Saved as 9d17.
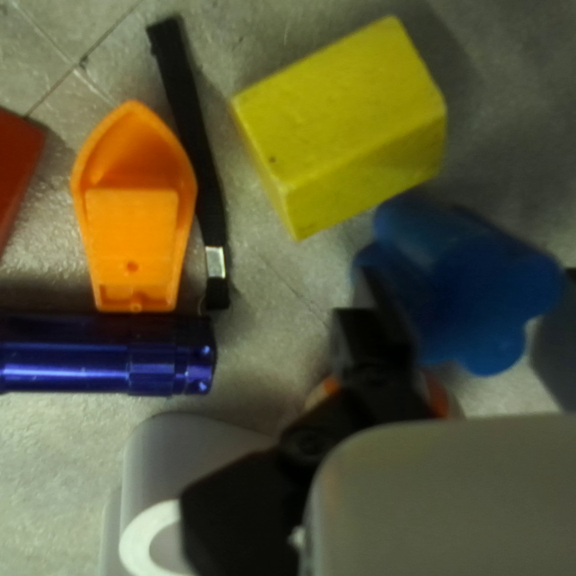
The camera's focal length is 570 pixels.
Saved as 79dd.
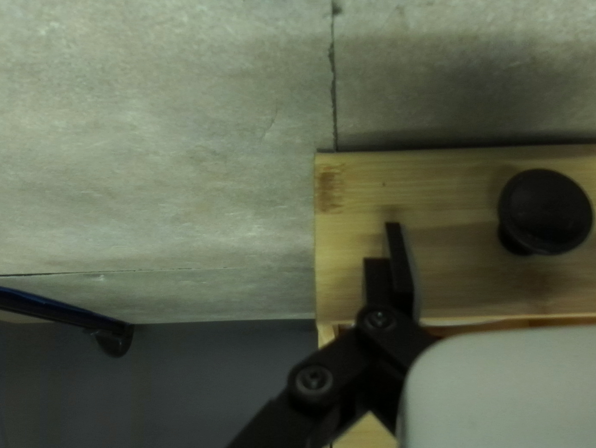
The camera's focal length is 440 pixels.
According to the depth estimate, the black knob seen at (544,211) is 16 centimetres from the camera.
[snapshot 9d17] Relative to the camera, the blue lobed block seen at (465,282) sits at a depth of 14 centimetres.
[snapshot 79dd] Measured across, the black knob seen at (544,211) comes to 3 centimetres.
